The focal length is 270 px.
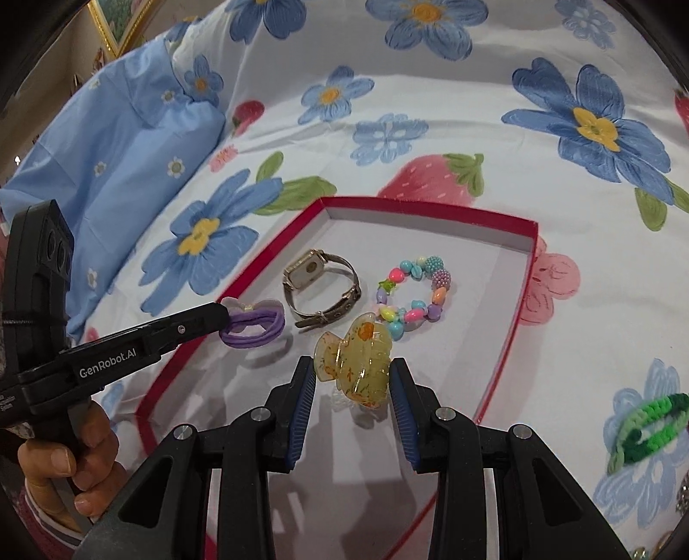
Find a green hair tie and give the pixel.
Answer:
[646,427]

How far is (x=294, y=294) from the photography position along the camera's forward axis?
21.3 centimetres

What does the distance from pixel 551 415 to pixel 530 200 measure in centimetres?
16.9

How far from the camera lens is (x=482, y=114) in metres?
0.254

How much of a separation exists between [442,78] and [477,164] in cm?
20.8

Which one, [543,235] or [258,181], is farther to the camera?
[258,181]

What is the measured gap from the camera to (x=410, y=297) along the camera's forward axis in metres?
0.175

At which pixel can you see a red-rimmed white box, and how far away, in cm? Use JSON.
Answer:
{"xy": [431, 213], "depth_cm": 19.7}

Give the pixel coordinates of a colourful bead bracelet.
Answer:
(414,297)

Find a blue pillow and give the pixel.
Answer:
(108,142)

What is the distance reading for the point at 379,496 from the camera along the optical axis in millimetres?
105

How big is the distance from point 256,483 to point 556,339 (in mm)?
162

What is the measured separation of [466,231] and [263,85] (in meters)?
0.518

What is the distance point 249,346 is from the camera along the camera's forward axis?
0.554 ft

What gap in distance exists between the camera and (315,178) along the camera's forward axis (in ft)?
1.048

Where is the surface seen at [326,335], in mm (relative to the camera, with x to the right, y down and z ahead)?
(-12, 20, 133)

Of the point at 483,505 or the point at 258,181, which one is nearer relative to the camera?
the point at 483,505

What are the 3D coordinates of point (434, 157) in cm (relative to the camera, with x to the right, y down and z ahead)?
(9.1, -14.9, 24.9)

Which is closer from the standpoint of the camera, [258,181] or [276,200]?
[276,200]

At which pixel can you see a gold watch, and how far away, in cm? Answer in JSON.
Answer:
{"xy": [321, 291], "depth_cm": 20.7}

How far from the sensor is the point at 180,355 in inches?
7.39

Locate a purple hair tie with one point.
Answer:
(254, 325)

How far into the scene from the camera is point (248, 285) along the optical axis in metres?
0.226
